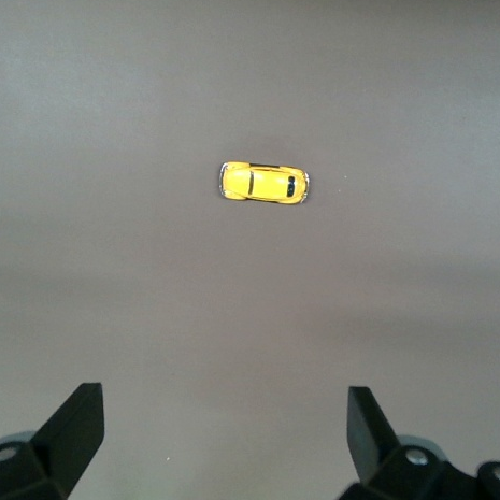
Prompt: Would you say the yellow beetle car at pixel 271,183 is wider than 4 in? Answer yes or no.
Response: no

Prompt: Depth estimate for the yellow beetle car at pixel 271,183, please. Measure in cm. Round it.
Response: The depth is 51 cm.

